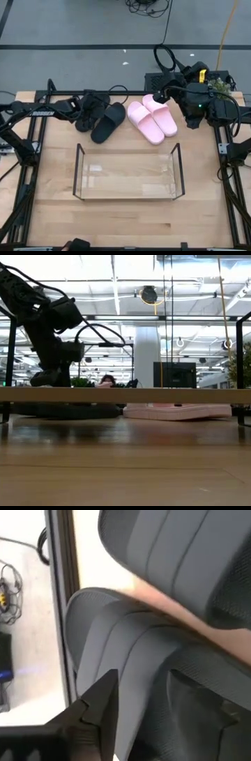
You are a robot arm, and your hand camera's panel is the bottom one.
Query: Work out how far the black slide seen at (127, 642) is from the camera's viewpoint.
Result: Approx. 0.117 meters.
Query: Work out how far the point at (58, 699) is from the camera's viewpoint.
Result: Approx. 1.713 meters.
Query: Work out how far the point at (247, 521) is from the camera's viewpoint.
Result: Approx. 0.076 meters.
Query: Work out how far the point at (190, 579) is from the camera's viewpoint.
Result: Approx. 0.093 meters.
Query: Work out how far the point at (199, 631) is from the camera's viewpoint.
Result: Approx. 0.153 meters.
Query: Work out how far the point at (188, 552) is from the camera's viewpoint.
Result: Approx. 0.093 meters.
